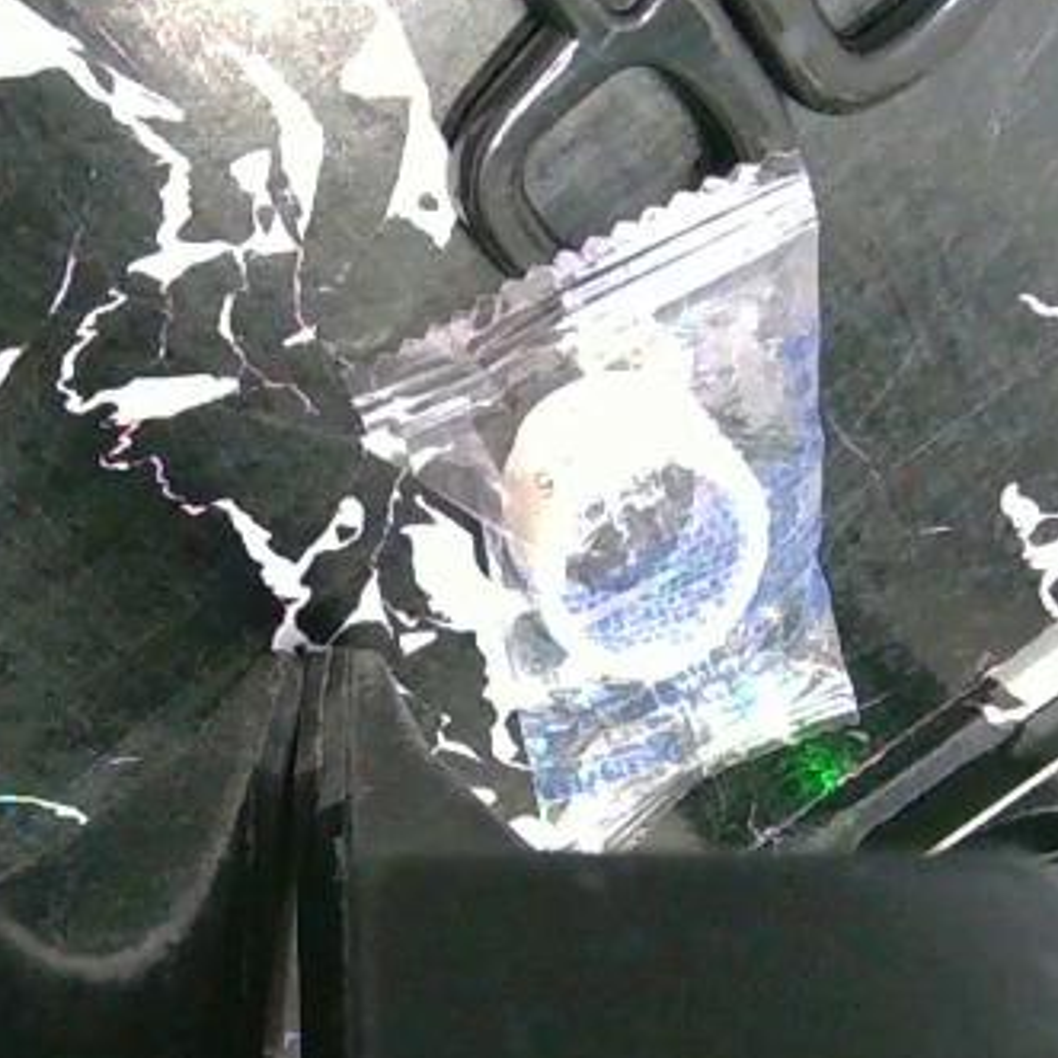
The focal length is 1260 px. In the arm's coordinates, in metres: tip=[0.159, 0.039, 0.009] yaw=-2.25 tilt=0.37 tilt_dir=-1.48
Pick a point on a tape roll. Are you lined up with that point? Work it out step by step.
Tape roll: pixel (640, 516)
Going straight down, the gripper lands at: (303, 659)
Error right in the picture ≈ 0.036 m
Error up in the picture ≈ 0.020 m
Picture right, in the arm's axes = (cos(yaw), sin(yaw)) = (cos(-2.25), sin(-2.25)) = (-0.628, -0.778)
Picture up, in the arm's axes = (-sin(yaw), cos(yaw)) = (0.778, -0.628)
Move = error right · picture right + error up · picture up = 0.036 · (-0.628, -0.778) + 0.020 · (0.778, -0.628) = (-0.007, -0.041) m
Target = tip + move = (0.159, 0.039) + (-0.007, -0.041) = (0.152, -0.002) m
Distance to move = √((-0.007)² + (-0.041)²) = 0.042 m
Lined up (within 0.02 m)? 0.042 ≥ 0.02, so no
